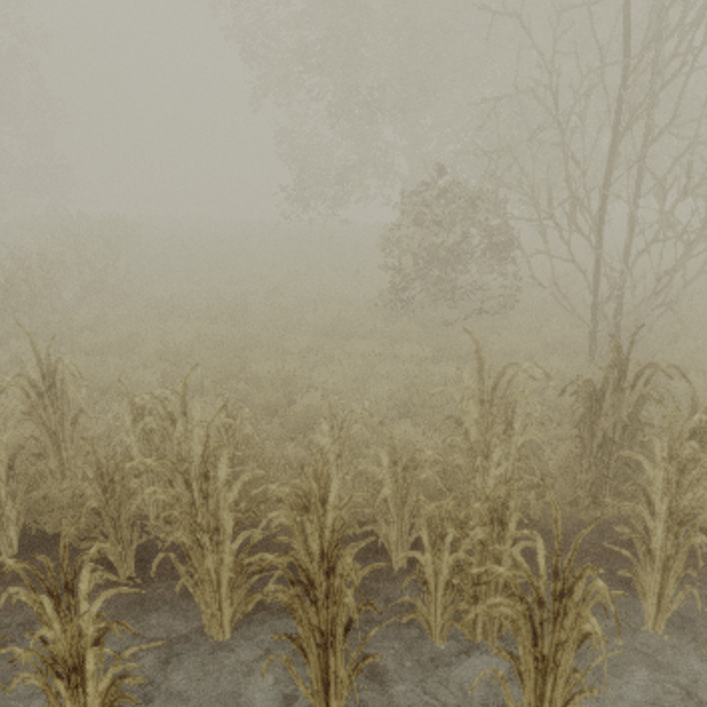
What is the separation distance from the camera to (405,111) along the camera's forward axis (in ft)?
68.3

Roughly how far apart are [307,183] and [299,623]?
2033cm

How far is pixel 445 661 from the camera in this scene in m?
4.69

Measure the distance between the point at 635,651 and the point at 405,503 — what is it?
2126 millimetres

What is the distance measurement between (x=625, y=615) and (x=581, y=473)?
1700 mm

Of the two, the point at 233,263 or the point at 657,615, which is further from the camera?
the point at 233,263

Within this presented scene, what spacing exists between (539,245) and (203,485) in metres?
20.7

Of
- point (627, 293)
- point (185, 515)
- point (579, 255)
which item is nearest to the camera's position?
point (185, 515)

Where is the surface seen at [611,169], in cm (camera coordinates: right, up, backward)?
(386, 270, -994)

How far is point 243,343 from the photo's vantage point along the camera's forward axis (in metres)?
11.7

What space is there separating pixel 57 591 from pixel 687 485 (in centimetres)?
457

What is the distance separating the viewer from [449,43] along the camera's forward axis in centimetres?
2227

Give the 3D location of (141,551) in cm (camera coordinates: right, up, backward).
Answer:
(-209, -197, -612)

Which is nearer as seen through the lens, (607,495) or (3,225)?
(607,495)

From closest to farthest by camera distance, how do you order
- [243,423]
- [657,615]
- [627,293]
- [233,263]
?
[657,615] < [243,423] < [627,293] < [233,263]

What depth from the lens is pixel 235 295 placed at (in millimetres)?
15897

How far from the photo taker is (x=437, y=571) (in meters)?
4.60

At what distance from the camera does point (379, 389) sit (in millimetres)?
9126

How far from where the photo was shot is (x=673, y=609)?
4714 millimetres

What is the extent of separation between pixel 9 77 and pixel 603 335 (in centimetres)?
2970

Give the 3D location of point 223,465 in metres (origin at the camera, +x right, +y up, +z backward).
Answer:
(-0.96, -0.84, -4.65)
